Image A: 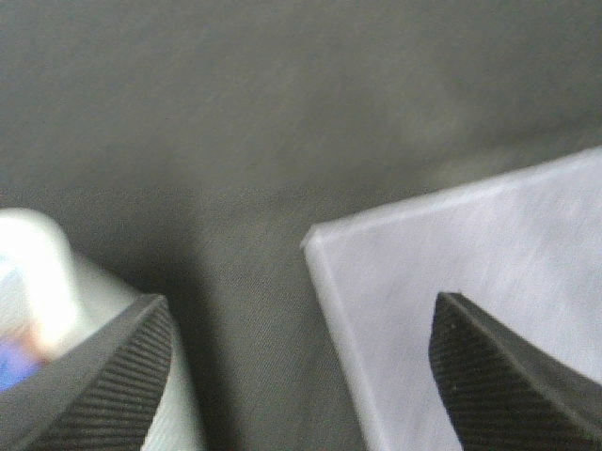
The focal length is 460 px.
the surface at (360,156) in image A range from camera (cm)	46.6
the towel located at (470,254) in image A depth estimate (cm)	41.2
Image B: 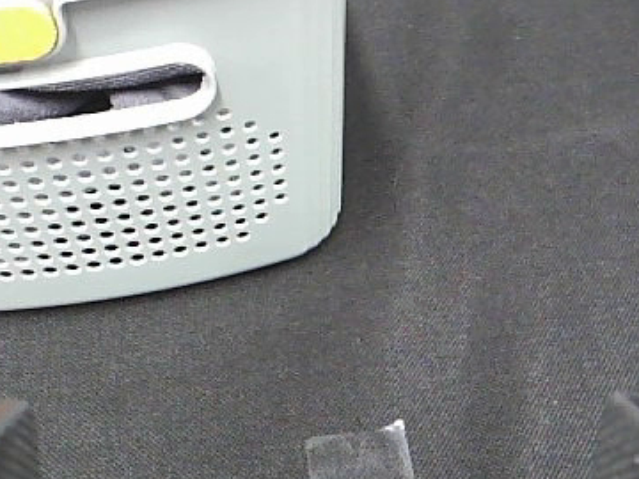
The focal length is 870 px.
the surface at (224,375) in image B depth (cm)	41.6
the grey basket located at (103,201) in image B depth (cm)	38.4
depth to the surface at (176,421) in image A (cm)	31.9
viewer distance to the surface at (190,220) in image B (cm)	40.6
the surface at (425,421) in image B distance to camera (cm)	39.6
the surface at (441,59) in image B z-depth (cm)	56.0
